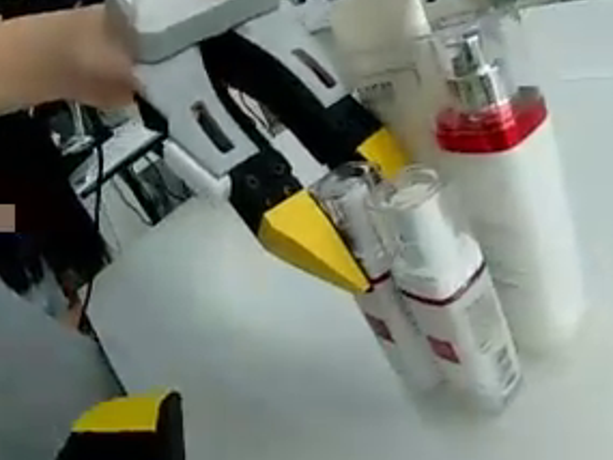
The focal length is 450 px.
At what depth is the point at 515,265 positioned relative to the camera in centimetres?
17.2

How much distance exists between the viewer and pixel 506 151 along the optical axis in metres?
0.144

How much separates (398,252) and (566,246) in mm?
77

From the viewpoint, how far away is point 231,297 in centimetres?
40.6

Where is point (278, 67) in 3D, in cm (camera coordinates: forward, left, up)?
(19.3, 1.5, 7.1)

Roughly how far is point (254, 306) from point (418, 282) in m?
0.238

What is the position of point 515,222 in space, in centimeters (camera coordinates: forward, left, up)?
(15.9, -7.9, 0.2)

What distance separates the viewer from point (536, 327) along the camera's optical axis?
18.7 centimetres

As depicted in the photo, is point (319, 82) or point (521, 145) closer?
point (521, 145)

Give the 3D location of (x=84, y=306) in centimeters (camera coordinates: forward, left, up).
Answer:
(58.4, 32.2, -10.9)

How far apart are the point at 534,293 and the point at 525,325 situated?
0.076 feet

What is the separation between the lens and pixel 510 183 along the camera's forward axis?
15.0 centimetres

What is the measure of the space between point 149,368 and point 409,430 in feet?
0.829

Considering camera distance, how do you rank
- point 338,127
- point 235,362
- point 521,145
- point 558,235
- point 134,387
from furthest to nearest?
point 134,387 → point 235,362 → point 338,127 → point 558,235 → point 521,145

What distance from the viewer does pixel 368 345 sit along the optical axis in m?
0.272

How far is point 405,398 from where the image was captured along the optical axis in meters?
0.222

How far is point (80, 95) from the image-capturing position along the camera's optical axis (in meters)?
0.220

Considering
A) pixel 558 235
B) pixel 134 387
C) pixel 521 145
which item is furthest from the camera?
pixel 134 387

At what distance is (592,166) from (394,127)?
21.0 centimetres

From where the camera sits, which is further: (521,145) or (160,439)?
(521,145)

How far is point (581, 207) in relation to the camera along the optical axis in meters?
0.270

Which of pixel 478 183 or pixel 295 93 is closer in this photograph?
pixel 478 183

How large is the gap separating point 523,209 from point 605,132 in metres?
0.263
